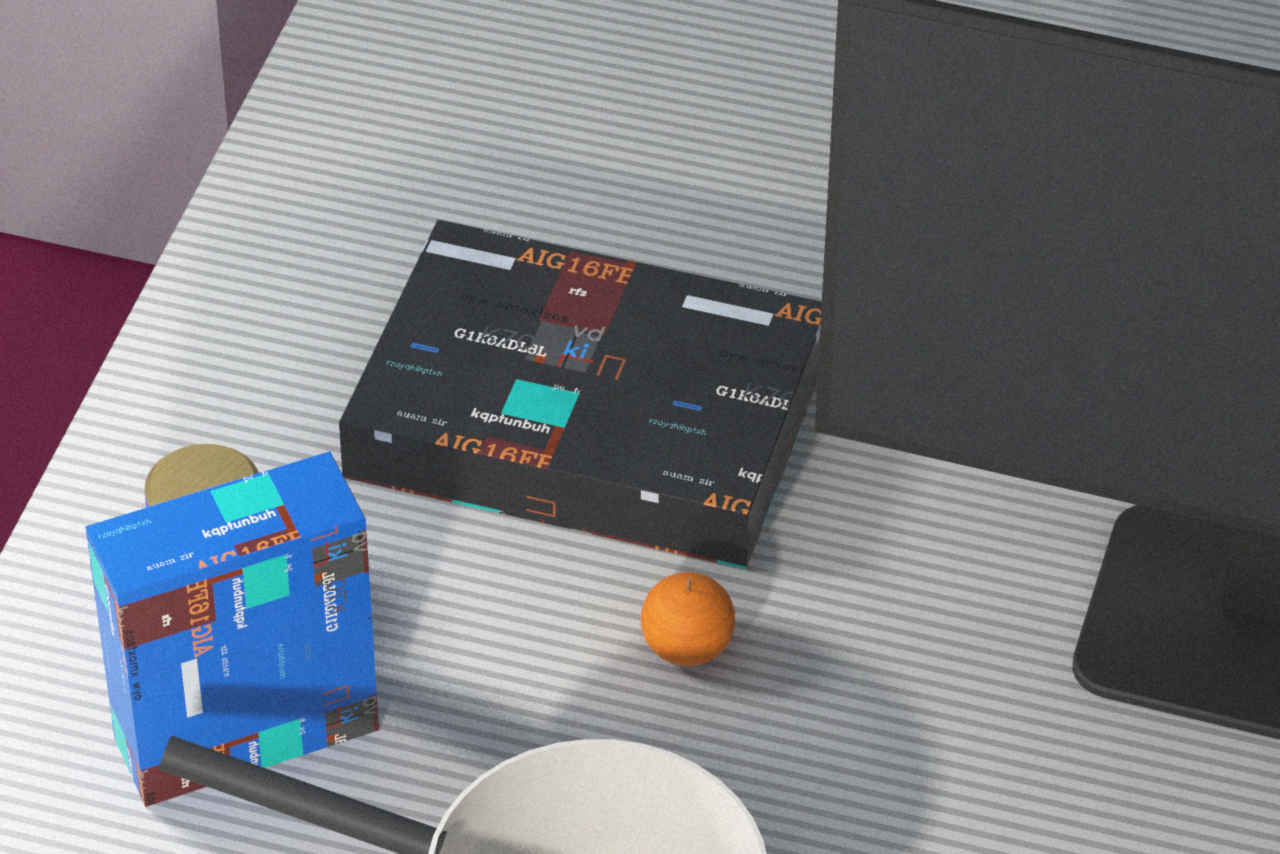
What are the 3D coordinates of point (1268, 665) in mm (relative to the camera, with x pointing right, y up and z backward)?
(404, -153, -2628)

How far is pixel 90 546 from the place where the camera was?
96.51 inches

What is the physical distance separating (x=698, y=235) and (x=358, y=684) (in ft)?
1.68

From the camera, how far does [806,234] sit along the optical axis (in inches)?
114.80

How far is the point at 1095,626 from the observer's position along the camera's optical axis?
8.695ft

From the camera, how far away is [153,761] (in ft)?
8.29

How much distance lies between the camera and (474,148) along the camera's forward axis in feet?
9.76

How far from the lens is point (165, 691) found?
97.90 inches

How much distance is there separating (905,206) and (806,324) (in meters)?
0.30

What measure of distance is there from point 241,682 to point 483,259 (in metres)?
0.43

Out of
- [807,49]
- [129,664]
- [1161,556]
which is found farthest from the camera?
[807,49]

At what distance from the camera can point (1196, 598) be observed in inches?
105.02

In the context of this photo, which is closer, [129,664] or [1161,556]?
[129,664]

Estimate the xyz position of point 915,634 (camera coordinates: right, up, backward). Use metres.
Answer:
(0.179, -0.135, -2.658)

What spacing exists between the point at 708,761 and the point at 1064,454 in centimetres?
29.8

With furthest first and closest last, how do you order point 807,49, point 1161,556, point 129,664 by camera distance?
1. point 807,49
2. point 1161,556
3. point 129,664

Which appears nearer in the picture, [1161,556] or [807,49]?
[1161,556]

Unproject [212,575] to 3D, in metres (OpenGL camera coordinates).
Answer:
(-0.254, -0.088, -2.432)

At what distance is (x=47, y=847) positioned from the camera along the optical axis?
8.312ft

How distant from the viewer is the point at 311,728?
2.57 meters

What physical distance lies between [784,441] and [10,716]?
21.35 inches

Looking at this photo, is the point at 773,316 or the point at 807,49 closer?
the point at 773,316

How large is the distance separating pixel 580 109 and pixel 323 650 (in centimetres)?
62.9
